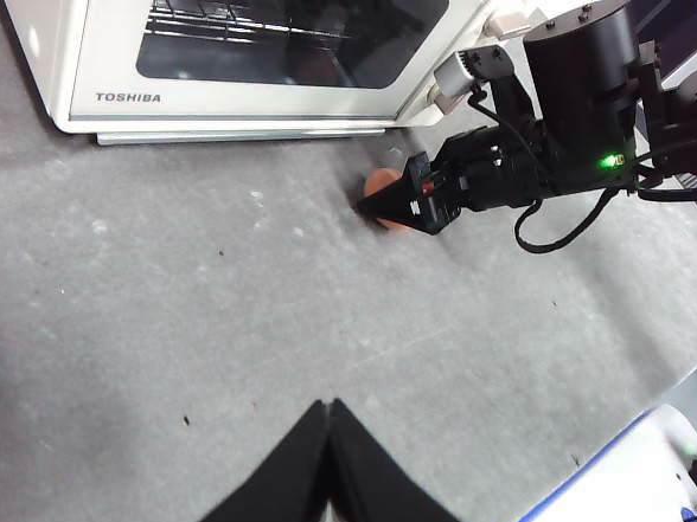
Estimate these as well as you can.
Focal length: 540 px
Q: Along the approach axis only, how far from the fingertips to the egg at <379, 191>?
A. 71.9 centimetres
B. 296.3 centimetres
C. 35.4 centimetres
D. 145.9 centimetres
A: C
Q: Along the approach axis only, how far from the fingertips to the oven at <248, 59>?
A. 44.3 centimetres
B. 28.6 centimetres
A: B
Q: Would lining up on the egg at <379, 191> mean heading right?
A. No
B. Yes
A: B
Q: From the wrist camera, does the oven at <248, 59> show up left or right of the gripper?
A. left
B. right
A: A
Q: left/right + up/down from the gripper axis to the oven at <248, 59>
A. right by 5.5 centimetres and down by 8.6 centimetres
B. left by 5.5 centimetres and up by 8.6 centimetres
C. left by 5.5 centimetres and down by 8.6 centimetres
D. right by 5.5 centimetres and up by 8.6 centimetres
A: B
